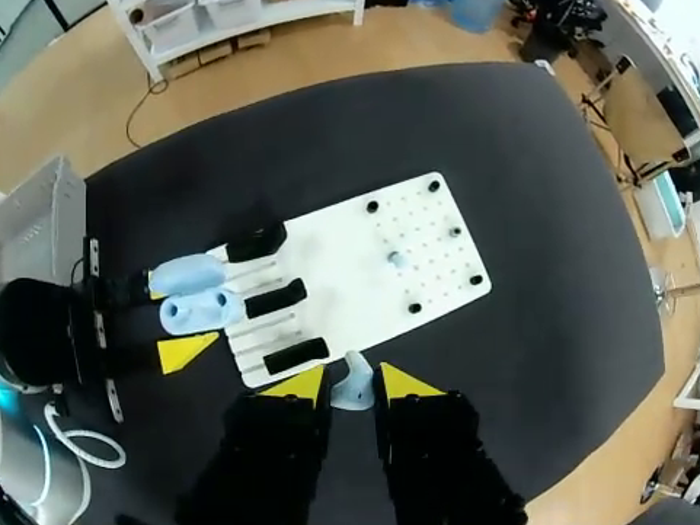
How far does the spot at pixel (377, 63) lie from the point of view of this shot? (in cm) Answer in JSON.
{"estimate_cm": 129.6}
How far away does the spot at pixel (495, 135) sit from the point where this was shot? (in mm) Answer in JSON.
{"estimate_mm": 382}
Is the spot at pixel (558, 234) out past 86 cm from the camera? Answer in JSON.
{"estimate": false}
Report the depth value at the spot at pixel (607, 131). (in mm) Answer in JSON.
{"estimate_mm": 1254}
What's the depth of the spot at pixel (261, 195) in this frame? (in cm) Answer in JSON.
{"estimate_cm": 34.6}
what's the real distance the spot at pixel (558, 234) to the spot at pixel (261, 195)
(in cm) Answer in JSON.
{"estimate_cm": 39.6}
